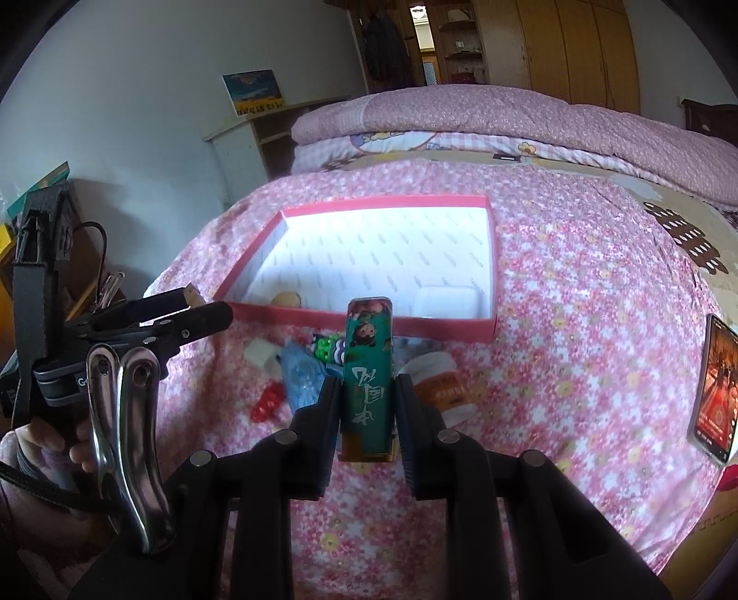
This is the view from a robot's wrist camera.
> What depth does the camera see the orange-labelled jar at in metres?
0.160 metres
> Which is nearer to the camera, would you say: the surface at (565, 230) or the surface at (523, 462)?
the surface at (523, 462)
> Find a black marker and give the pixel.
I can't find the black marker in this picture.
